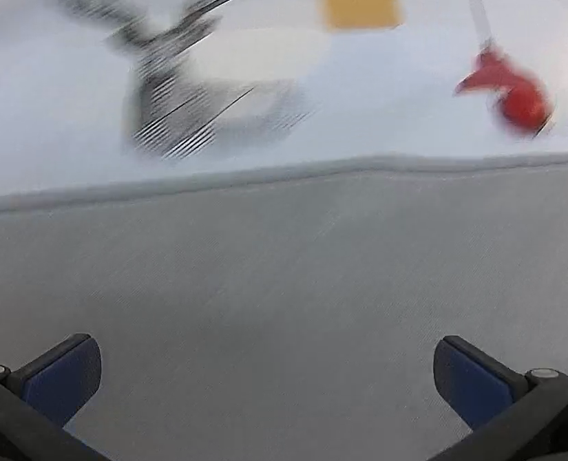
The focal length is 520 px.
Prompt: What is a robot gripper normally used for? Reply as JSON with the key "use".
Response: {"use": "grasping and holding objects"}

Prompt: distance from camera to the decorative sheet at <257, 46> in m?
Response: 0.352 m

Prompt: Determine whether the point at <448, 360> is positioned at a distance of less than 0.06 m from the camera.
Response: nope

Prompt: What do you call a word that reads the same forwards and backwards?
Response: A word that reads the same in both directions is called a palindrome.

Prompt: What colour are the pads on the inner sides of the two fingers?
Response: Dark blue

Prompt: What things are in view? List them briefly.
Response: Grey surface, printed white sheet, two gripper fingers

